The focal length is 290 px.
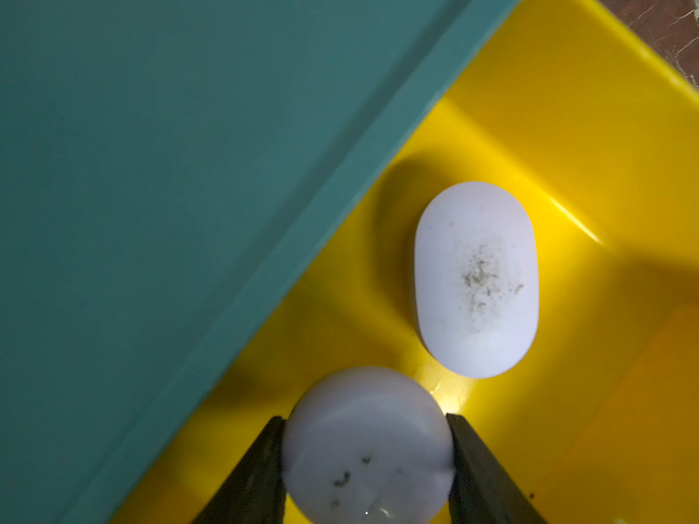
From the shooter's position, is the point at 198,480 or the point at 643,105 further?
the point at 198,480

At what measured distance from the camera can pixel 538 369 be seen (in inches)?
4.64

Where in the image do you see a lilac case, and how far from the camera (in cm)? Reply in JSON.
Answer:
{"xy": [367, 463], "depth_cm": 7.3}

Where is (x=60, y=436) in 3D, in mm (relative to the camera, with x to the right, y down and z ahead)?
(-49, 28, 53)

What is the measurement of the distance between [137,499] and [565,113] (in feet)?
0.602

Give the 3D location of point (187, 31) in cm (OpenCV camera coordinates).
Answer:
(-3.2, -4.3, 6.1)

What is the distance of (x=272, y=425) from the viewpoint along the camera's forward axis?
0.088 meters

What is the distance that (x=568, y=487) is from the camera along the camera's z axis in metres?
0.107

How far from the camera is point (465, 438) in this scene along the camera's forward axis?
0.078 meters

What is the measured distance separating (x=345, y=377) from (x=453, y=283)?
0.136 feet

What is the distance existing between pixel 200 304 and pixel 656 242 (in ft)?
0.456

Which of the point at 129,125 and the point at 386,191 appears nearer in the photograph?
the point at 129,125

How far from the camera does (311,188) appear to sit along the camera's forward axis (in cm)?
5.3

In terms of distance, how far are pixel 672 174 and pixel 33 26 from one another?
0.151 m

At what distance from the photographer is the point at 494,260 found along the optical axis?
89 millimetres

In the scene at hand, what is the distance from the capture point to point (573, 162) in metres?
0.093

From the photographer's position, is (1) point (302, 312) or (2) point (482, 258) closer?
(2) point (482, 258)

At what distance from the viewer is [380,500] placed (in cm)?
7.2
